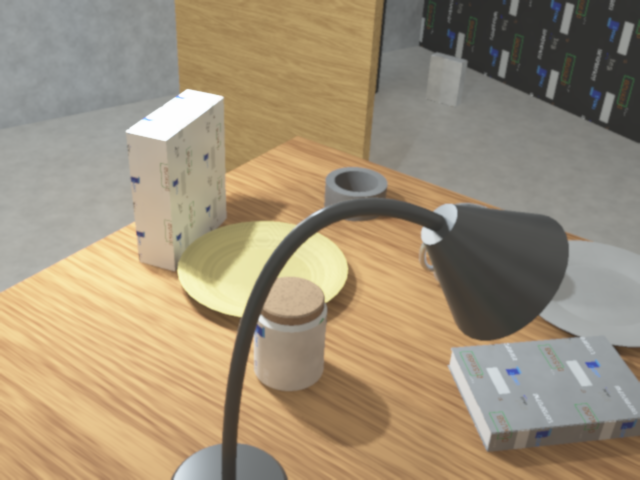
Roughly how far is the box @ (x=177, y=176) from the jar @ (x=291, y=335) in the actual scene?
32.4 cm
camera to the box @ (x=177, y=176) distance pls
106.9 cm
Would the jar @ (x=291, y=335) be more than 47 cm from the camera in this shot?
yes
